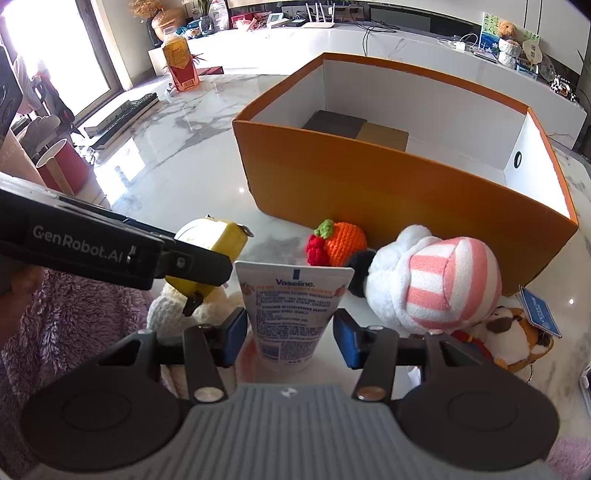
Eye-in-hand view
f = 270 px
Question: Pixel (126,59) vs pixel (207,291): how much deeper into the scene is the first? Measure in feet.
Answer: Around 5.4 feet, I think.

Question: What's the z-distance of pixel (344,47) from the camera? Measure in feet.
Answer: Estimated at 4.3 feet.

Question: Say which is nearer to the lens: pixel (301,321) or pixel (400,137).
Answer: Closer: pixel (301,321)

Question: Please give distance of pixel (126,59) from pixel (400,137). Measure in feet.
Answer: I get 9.2 feet.

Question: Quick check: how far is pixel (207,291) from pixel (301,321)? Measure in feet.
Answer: 0.2 feet

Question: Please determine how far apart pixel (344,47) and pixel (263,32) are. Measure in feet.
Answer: Estimated: 1.8 feet.

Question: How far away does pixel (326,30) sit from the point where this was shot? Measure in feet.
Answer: 4.2 feet.

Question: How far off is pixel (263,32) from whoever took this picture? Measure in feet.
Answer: About 4.6 feet.

